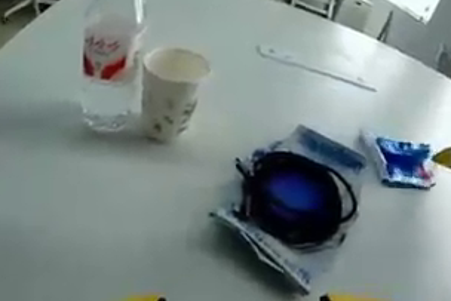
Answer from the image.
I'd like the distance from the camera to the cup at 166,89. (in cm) It's about 26 cm away.
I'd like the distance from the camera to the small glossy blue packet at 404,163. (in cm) It's about 43 cm away.
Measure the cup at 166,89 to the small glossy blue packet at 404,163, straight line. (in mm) Straight line: 358 mm.
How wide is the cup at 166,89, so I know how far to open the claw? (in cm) Maybe 5 cm.
